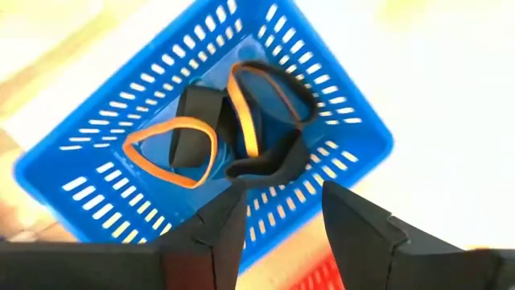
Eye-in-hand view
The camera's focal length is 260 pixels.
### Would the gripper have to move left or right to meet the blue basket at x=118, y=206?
left

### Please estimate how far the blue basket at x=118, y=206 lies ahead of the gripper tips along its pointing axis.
Looks like 0.037 m.

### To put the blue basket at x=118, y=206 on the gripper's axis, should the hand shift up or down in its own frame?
You'd move down.

